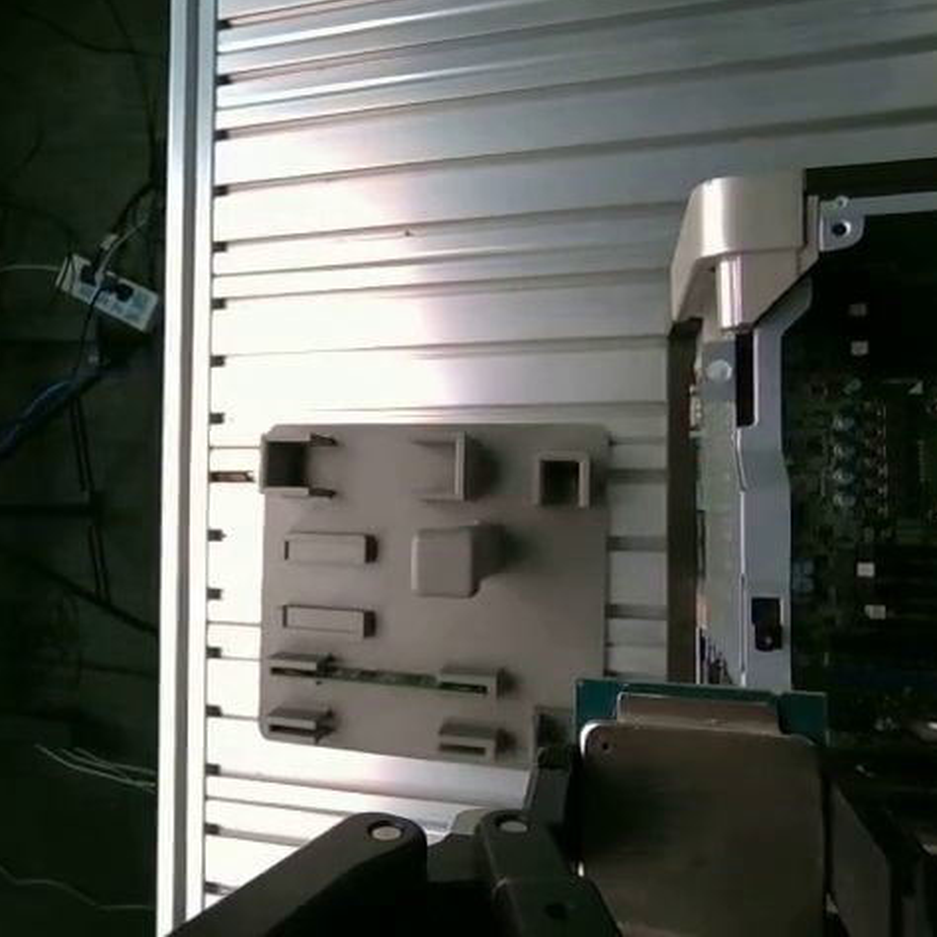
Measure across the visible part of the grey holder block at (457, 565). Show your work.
Physical size: about 2.8 cm
Opposite edges: (457, 526), (457, 597)
Size in pixels = 597 - 526 = 71 px
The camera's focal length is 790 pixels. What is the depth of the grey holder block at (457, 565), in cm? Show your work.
Depth = focal length * physical size / size in pixels = 790 * 2.8 / 71 = 31.2 cm
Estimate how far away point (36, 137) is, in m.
1.58
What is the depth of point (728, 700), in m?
0.13
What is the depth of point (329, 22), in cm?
44.2
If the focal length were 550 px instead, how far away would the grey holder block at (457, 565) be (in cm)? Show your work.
Depth = focal length * physical size / size in pixels = 550 * 2.8 / 71 = 21.7 cm
